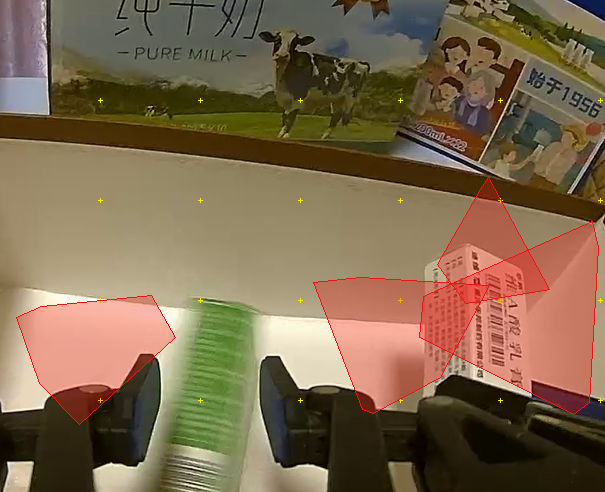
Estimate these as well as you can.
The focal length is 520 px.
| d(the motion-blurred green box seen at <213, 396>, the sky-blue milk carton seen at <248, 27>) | 9 in |
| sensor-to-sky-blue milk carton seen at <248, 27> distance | 12 in |
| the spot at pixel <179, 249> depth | 10 in |
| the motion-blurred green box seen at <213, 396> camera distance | 8 in |
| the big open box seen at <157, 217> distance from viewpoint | 9 in |
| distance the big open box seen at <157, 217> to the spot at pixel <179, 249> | 1 in |
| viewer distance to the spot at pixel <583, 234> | 11 in |
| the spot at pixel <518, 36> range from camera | 15 in |
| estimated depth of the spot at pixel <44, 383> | 9 in |
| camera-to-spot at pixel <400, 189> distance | 10 in |
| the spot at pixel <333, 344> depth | 12 in |
